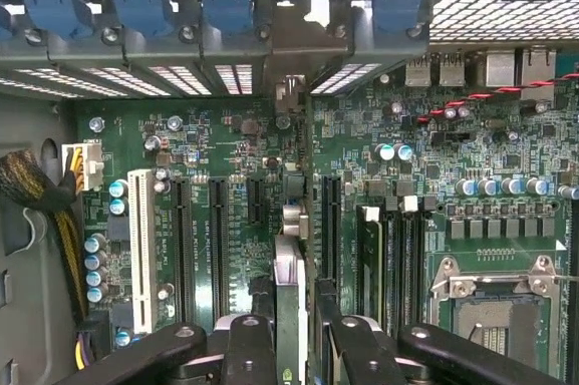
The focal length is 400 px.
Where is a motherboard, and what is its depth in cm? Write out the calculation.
Position in the image: (442, 216)
Edge pixels: (83, 195), (572, 229)
Size in pixels = √((572 - 83)² + (229 - 195)²) = 490 px
Real size ≈ 27.5 cm
Distance from the camera = focal length × real size / size in pixels = 400 × 27.5 / 490 = 22.4 cm
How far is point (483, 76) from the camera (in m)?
0.192
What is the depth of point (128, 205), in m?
0.201
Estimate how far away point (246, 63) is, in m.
0.118
